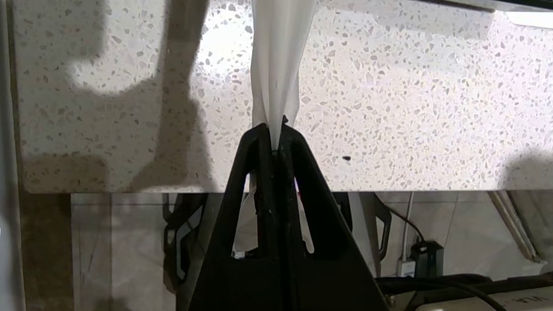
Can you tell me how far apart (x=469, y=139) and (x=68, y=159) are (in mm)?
292

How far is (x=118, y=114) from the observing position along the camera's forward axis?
0.776 feet

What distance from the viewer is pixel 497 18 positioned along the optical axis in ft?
0.99

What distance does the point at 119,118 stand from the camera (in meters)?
0.24

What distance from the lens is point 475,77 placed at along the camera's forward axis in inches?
12.15

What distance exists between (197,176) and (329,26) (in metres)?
0.13

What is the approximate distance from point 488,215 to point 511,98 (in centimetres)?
148.6

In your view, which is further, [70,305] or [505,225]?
[505,225]

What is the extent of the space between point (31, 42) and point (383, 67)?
223 mm

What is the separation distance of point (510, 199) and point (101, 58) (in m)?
1.75

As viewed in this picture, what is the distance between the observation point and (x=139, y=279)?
1.10 m

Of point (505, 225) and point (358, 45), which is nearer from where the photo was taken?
point (358, 45)

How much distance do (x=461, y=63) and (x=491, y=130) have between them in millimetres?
63

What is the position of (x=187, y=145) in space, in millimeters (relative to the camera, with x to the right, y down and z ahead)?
(-59, -7, 255)

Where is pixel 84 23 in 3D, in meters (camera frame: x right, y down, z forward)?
(-0.111, -0.076, 0.217)

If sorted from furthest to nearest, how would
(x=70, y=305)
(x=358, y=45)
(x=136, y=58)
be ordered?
1. (x=70, y=305)
2. (x=358, y=45)
3. (x=136, y=58)

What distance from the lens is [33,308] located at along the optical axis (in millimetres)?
495

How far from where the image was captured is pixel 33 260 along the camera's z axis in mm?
485

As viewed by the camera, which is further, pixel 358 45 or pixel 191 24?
pixel 358 45

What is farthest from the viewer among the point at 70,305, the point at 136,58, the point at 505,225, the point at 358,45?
the point at 505,225

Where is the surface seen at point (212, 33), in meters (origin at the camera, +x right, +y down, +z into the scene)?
(-0.040, -0.075, 0.241)

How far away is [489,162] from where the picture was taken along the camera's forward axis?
0.34m

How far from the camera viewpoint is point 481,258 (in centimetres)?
164.8
